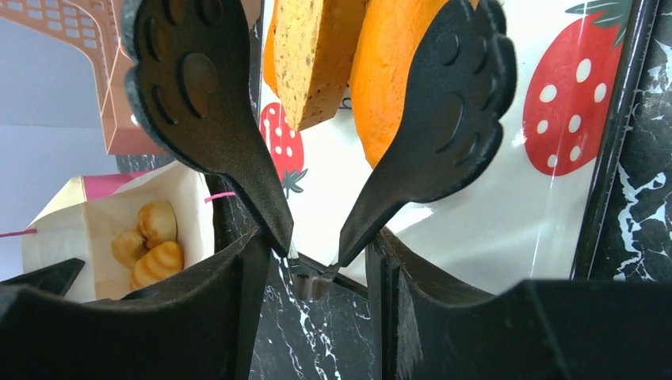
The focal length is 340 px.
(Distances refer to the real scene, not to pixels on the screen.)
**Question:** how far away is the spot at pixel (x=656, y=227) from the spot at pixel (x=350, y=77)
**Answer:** Roughly 14.9 centimeters

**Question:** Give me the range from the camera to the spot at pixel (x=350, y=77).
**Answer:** Roughly 18.5 centimeters

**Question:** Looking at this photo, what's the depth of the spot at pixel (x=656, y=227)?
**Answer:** Roughly 13.3 centimeters

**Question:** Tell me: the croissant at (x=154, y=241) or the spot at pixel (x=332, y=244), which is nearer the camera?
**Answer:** The spot at pixel (x=332, y=244)

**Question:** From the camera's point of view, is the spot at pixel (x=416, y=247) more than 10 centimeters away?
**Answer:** Yes

